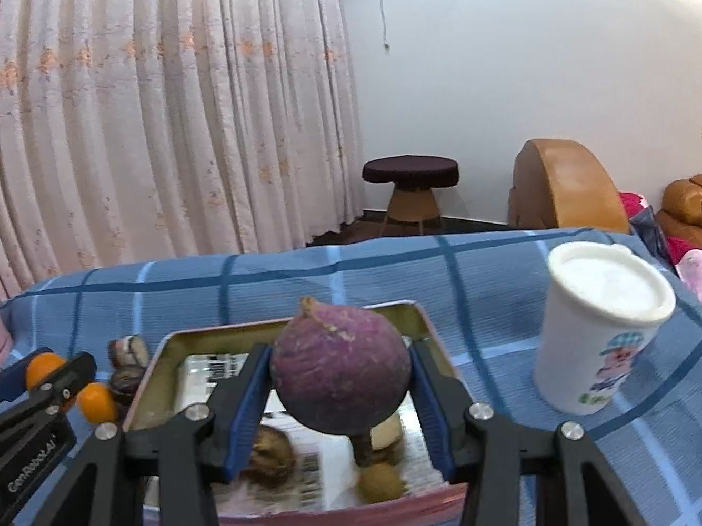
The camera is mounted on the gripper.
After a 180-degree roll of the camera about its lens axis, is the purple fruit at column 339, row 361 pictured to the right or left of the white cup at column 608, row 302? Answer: right
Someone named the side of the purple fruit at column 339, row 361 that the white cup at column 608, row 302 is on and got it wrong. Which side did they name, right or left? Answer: left
